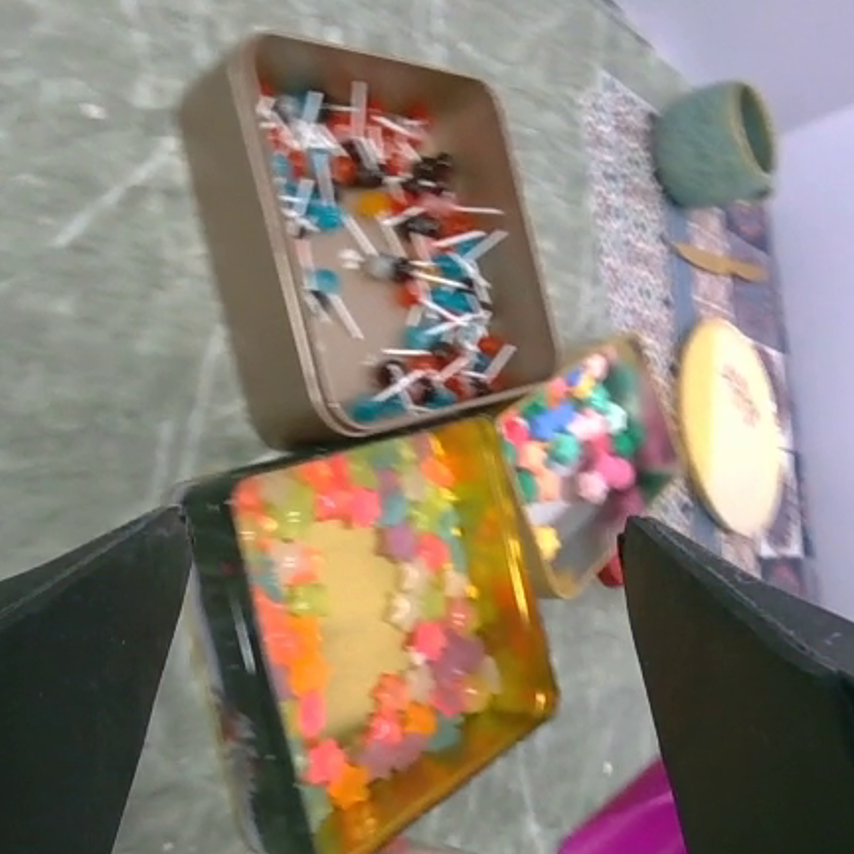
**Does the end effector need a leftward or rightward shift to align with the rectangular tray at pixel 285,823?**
Left

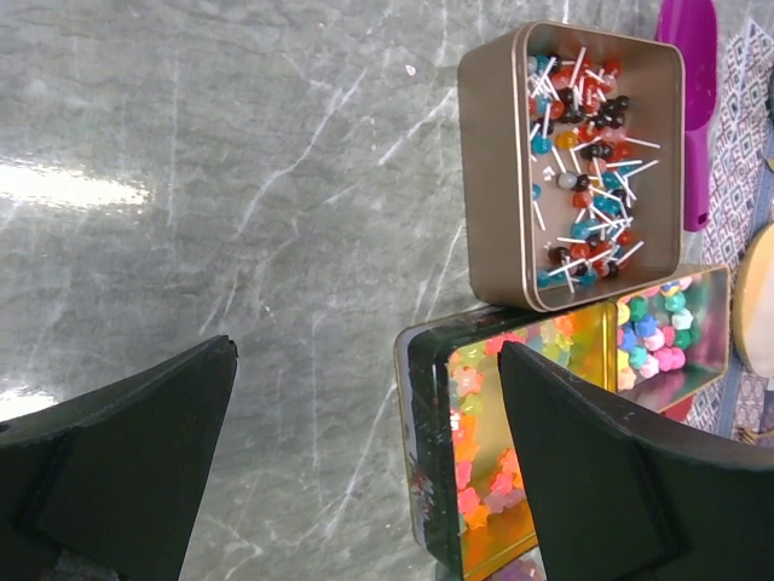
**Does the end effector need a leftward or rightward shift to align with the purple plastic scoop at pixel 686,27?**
Right

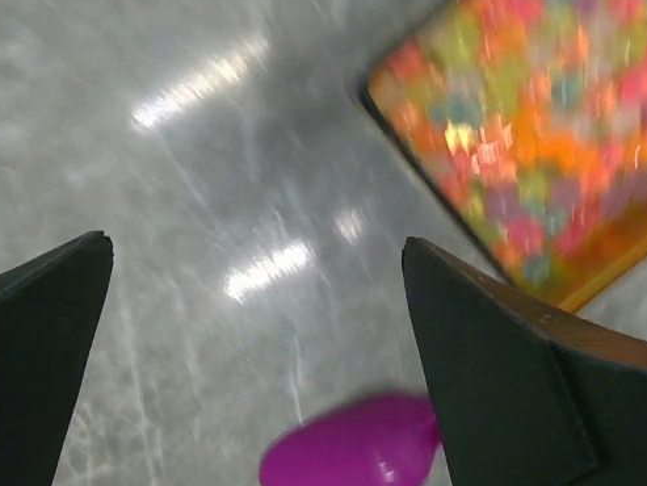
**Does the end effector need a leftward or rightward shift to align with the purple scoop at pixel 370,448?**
Right

